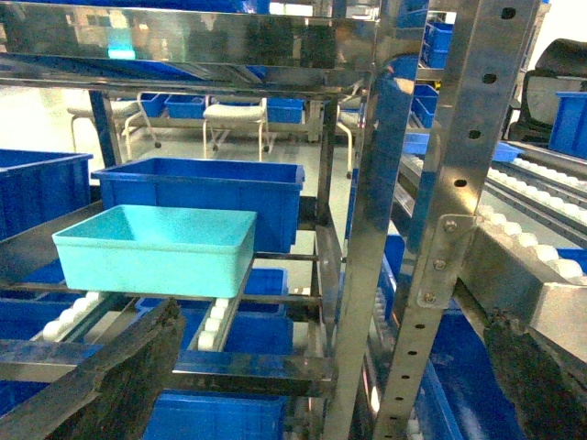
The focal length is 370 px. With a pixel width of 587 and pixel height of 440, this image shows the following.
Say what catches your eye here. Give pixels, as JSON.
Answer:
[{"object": "blue bin", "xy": [157, 250]}]

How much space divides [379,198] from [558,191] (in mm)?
650

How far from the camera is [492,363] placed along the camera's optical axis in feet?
0.316

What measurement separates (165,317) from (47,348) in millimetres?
540

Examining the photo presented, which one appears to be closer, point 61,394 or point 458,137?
point 61,394

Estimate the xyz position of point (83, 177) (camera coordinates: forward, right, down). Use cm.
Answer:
(113.5, -66.9, -15.9)

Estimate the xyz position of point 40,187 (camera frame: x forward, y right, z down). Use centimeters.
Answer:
(95.5, -67.5, -10.8)

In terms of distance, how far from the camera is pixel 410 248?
433mm

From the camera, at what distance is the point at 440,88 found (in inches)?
14.01

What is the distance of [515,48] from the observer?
0.309 m

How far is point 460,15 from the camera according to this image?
1.031ft

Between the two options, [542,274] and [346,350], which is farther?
[346,350]

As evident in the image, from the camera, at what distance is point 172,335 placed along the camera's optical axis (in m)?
0.091

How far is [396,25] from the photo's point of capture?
0.962ft

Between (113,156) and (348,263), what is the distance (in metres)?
0.995

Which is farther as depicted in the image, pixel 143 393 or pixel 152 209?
pixel 152 209

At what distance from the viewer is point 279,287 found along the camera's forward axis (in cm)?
126.3

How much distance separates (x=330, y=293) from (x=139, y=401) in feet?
2.101
